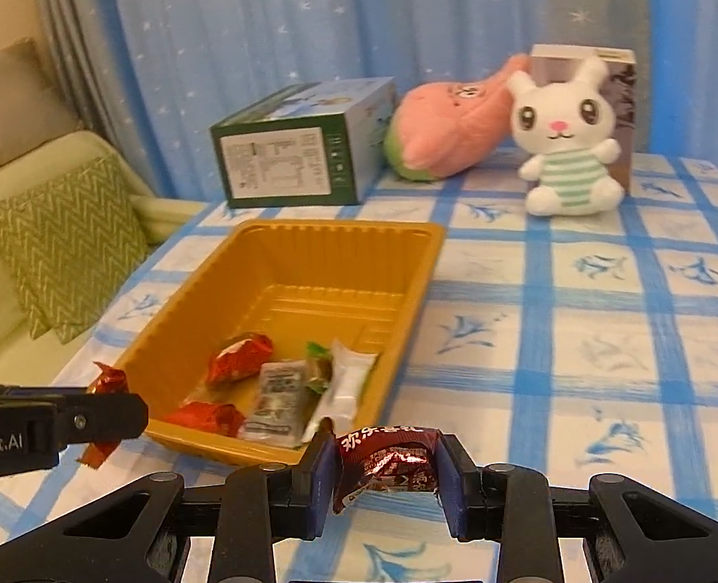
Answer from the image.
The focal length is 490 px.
Depth check: which is nearer the camera, the counter seen at column 619, row 346 or the fuzzy plush rabbit seen at column 570, row 147? Return JSON.
=> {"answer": "counter"}
Depth check: which is nearer the camera, point column 310, row 260 or point column 304, row 365? Return JSON.
=> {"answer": "point column 304, row 365"}
Depth check: which is nearer the camera, point column 177, row 119 or point column 112, row 363? Return JSON.
=> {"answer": "point column 112, row 363"}
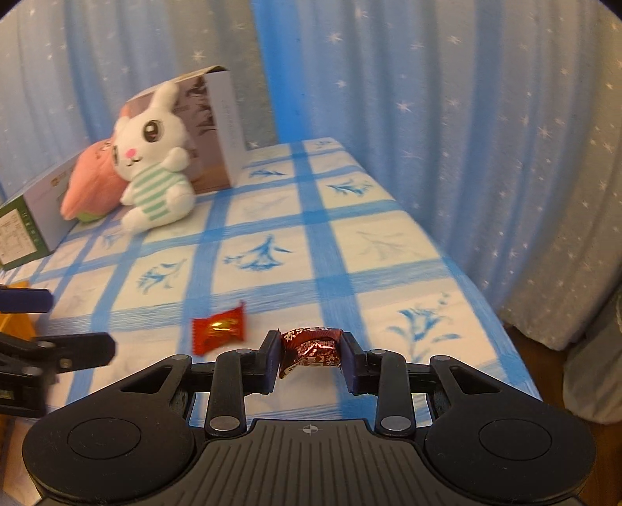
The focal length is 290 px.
Depth check: which is nearer the camera, point column 277, row 414 or the desk seen at column 388, row 241? Return JSON.
=> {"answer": "point column 277, row 414"}
Depth check: which is nearer the camera, point column 93, row 259 or point column 279, row 283? Return JSON.
=> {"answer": "point column 279, row 283"}
Depth check: which is nearer the camera, point column 499, row 328 or point column 353, row 90? Return JSON.
=> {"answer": "point column 499, row 328"}
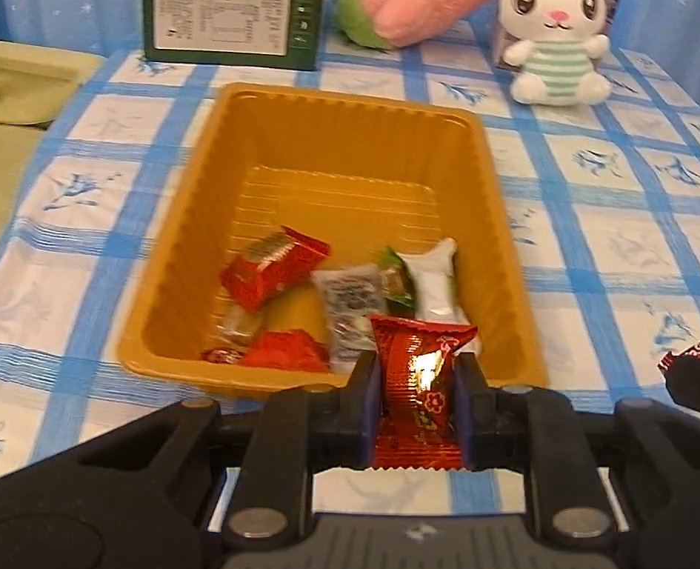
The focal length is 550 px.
Depth check: which is nearer the camera, the red candy seen at column 421, row 392 or the tray seen at column 317, row 118? Return JSON.
=> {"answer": "red candy"}
Depth check: which is nearer the camera, point column 285, row 107 or point column 387, row 367? Return JSON.
=> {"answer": "point column 387, row 367"}
Depth check: which is nearer the camera, point column 366, row 106 or point column 452, row 361? Return JSON.
=> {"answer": "point column 452, row 361"}
